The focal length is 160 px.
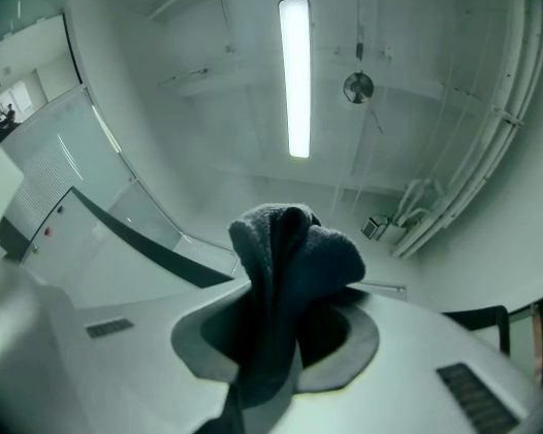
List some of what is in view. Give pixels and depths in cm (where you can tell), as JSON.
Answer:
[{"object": "long ceiling light", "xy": [294, 77], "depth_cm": 79.3}, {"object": "cloth", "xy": [292, 246]}]

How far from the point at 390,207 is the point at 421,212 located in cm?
76.0

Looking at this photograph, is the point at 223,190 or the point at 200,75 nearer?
the point at 200,75

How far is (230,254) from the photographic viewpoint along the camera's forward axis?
91.28 inches

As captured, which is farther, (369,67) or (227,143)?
(227,143)

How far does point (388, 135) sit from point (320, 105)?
36.68 inches

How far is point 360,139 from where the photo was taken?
1.66 m

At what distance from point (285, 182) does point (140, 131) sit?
2.40m

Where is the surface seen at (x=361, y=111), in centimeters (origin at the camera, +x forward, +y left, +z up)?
(139.9, -104.5, 120.1)

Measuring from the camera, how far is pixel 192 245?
2488 mm

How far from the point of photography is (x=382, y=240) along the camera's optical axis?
2025mm

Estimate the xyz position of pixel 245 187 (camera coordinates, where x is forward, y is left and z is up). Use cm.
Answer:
(294.0, 51.0, 57.3)

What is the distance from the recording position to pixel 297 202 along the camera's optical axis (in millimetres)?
2567

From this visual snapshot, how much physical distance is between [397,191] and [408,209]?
71.1 cm

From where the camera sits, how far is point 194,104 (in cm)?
198.1

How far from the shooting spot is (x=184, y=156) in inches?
88.25

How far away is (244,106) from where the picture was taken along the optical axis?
182.3cm

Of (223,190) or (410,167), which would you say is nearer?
(410,167)
